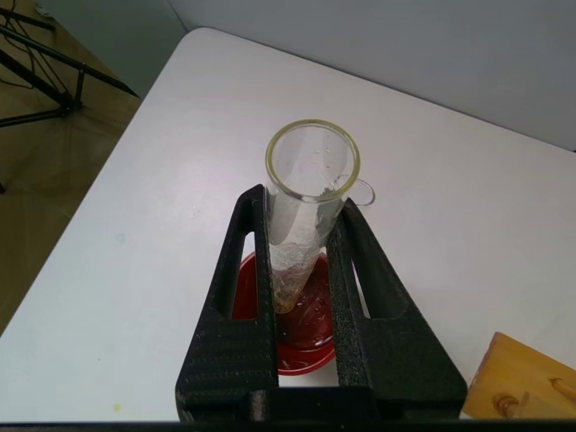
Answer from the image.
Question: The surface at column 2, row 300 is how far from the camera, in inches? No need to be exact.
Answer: Approximately 50 in.

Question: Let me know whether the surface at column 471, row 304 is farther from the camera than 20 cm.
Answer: Yes

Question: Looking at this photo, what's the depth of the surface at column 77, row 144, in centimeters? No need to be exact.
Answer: Around 137 cm.

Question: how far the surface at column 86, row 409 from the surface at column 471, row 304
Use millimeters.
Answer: Just about 349 mm.

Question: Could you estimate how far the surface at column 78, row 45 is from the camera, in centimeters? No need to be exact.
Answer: Close to 151 cm.

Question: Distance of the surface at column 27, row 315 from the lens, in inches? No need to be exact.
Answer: 15 in from the camera.

